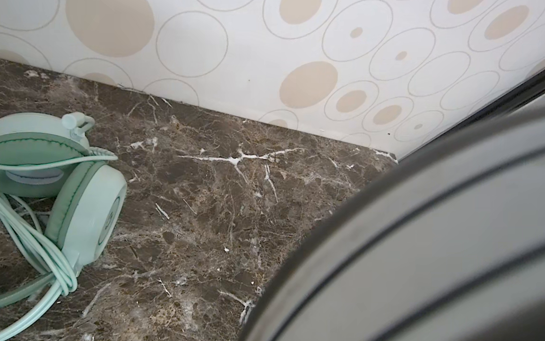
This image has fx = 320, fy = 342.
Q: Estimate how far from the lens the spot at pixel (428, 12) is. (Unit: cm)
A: 52.1 centimeters
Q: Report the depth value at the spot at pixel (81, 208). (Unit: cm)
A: 26.4 centimeters
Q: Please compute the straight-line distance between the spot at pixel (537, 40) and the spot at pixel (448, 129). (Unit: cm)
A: 23.4 centimeters
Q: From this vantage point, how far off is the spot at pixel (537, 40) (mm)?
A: 632 millimeters
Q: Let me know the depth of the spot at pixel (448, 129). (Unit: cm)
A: 82.9 centimeters
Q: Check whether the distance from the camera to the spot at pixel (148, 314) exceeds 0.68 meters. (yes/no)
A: no
